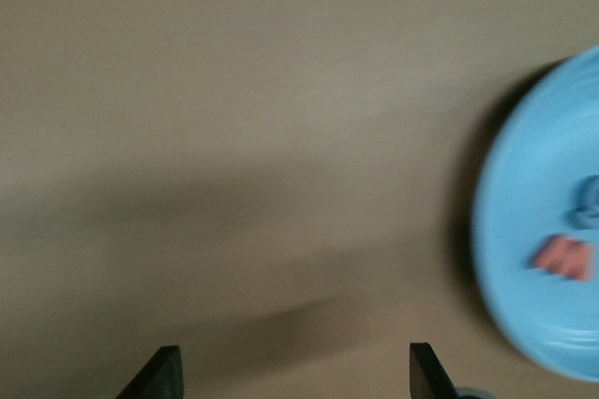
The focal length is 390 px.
**Question:** Sorting detections by x descending, would the blue letter at (596, 203) come before or after an object sitting exactly at the image centre?
[a] before
[b] after
**Answer:** a

**Question:** For someone behind the camera facing the same way, is the red letter at (563, 256) on their left-hand side?
[a] no
[b] yes
**Answer:** a

